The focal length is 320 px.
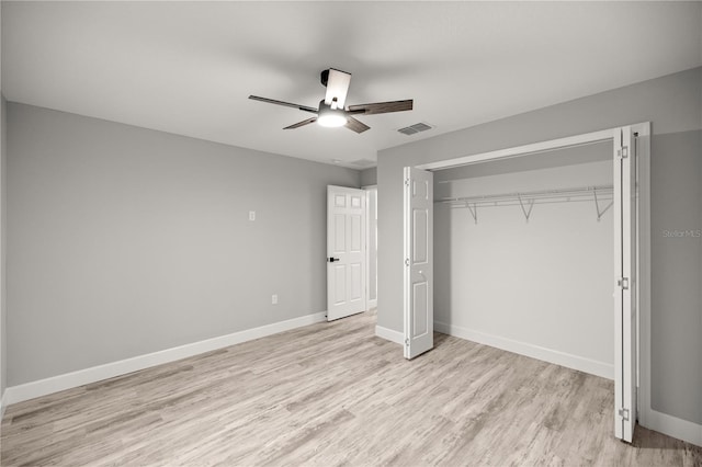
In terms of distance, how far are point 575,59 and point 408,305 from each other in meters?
2.63

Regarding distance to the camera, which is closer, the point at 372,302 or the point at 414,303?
the point at 414,303

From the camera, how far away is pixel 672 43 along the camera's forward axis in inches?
78.2

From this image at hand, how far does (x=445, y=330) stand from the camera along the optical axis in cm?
448

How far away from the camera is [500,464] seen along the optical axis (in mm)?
2021

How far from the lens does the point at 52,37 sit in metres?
1.90

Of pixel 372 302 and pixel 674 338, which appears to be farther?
pixel 372 302

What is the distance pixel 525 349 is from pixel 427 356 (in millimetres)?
1149

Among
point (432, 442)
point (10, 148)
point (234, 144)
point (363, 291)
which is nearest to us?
point (432, 442)

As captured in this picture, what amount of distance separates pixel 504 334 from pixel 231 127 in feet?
13.3

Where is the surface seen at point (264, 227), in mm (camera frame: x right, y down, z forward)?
(-1245, -87, 4590)

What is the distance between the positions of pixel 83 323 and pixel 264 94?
2856mm

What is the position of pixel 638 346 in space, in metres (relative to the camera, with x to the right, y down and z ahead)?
(2.21, 0.87, 2.44)

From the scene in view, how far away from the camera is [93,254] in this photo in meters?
3.20

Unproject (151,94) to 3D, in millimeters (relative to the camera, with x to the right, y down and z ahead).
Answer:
(-1687, -1176, 2689)

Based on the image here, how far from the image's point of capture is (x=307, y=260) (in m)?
5.11

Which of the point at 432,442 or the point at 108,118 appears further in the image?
the point at 108,118

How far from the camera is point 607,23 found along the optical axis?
1.79 meters

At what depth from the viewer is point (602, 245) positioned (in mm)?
3188

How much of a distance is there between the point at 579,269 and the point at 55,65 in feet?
15.9

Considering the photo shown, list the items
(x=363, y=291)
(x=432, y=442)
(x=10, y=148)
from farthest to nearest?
1. (x=363, y=291)
2. (x=10, y=148)
3. (x=432, y=442)

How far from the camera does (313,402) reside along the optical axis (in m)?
2.75

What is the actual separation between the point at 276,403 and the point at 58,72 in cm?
307
